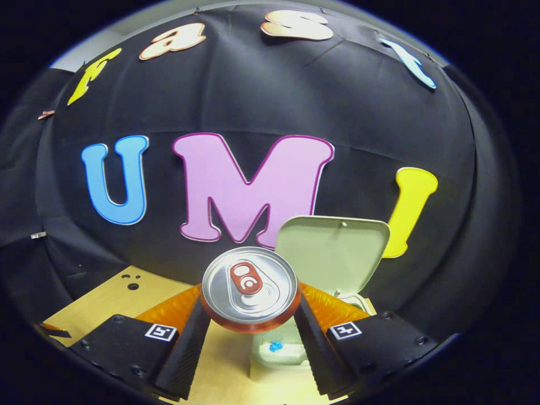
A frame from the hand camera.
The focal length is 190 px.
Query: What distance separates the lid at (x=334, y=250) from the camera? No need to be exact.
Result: About 26 centimeters.
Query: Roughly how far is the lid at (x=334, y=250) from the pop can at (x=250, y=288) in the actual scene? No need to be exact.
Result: About 21 centimeters.
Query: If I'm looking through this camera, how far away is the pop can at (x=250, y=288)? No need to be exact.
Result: About 8 centimeters.
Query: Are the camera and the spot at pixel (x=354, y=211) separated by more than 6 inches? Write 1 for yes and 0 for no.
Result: 1
